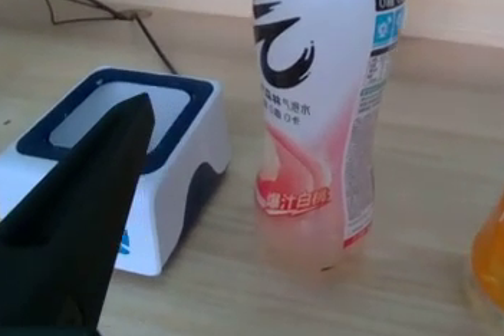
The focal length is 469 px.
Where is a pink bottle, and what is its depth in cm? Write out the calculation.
Position in the image: (327, 84)
Edges: (260, 67), (386, 67)
Span in pixels = 386 - 260 = 126 px
True span ≈ 5.3 cm
Distance = focal length · true span / span in pixels = 469 · 5.3 / 126 = 19.7 cm
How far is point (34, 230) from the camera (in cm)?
7.8
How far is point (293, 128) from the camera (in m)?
0.207
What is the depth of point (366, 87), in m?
0.198
